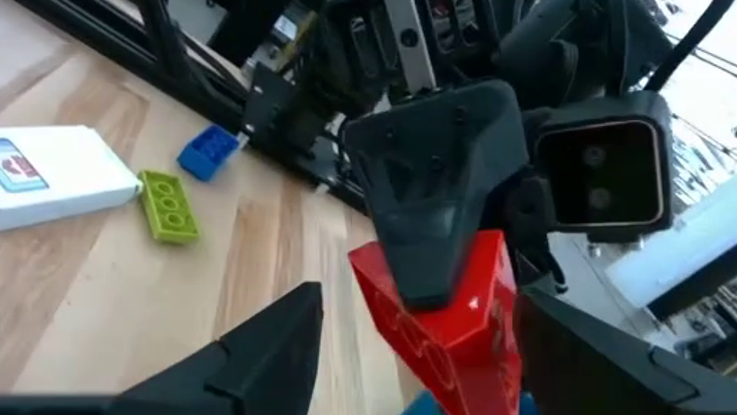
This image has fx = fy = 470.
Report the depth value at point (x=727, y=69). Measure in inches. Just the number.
151.0

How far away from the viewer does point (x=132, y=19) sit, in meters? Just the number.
0.501

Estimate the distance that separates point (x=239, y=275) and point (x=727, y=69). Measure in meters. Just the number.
4.796

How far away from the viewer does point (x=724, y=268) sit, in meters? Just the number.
3.862

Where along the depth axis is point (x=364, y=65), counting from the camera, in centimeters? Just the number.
18.0

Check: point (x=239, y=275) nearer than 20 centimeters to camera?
no

